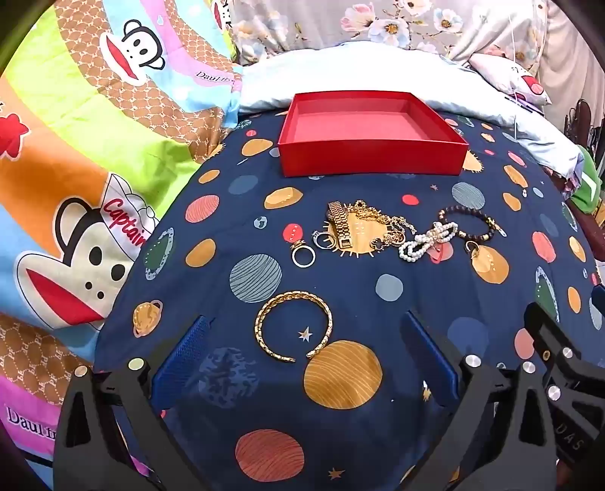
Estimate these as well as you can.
Q: Which sits further from the lens, point (500, 213) or point (418, 374)?
[A] point (500, 213) [B] point (418, 374)
A: [A] point (500, 213)
Q: How far is point (158, 187) away from point (423, 424)?
[A] 16.0 in [B] 32.7 in
A: [A] 16.0 in
Q: How far is point (234, 237) from where the picture was taken?
[A] 4.9 in [B] 9.1 in
A: [B] 9.1 in
Q: Does point (185, 112) or point (335, 282) sit farther from the camera?
[A] point (185, 112) [B] point (335, 282)
A: [A] point (185, 112)
